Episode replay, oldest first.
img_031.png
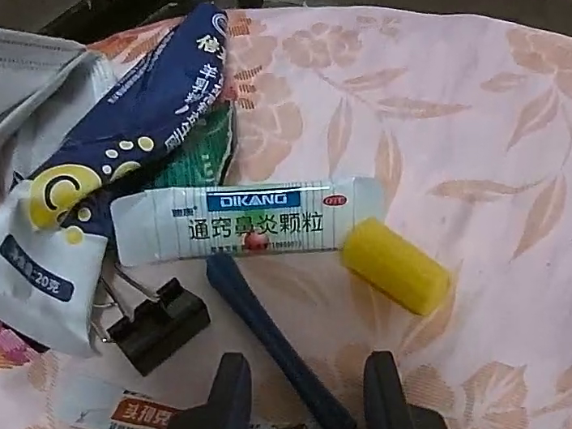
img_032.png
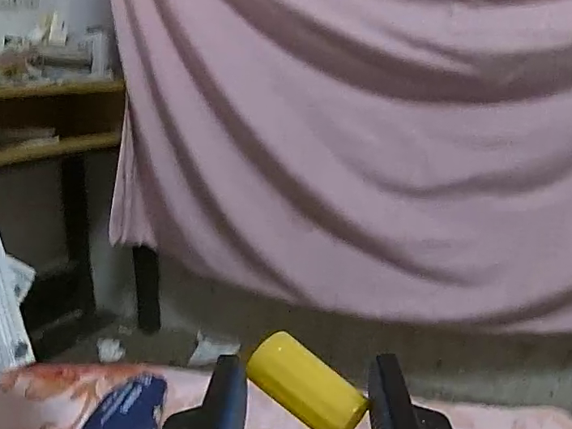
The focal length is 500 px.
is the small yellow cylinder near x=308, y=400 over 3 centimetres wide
Nope.
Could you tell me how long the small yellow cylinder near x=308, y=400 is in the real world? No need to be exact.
3 centimetres.
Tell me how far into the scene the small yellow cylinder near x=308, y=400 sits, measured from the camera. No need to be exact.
11 centimetres.
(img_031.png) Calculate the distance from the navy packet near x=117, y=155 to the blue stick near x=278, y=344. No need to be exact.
7 centimetres.
